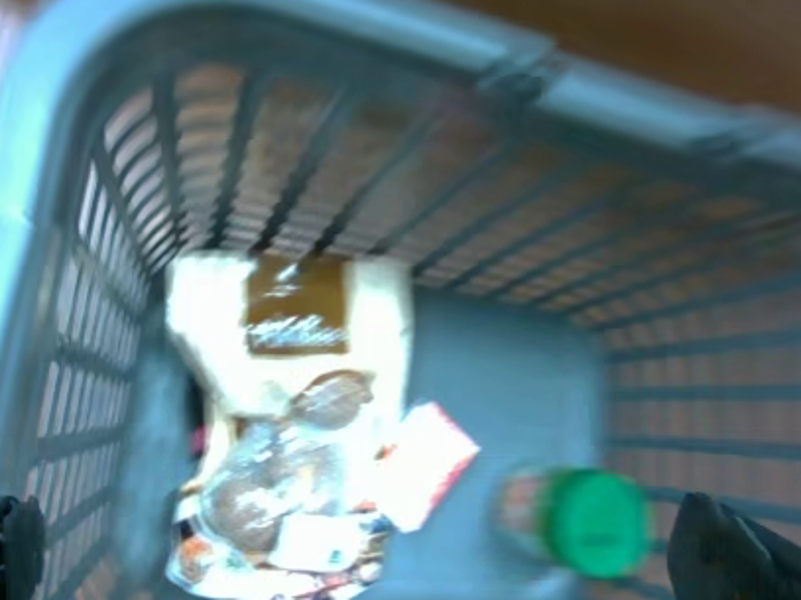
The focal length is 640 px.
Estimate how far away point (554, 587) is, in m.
0.474
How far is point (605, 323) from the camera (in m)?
0.484
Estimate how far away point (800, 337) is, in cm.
36.4
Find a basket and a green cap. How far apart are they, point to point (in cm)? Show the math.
Basket: pixel (691, 258), depth ≈ 36.6 cm
Green cap: pixel (595, 530), depth ≈ 40.5 cm
Offset in the image plane ≈ 17.5 cm
Depth offset = 40.5 − 36.6 = 3.9 cm
Straight-line distance = √(offset in the image plane² + depth offset²) = √(17.5² + 3.9²) = 17.9 cm
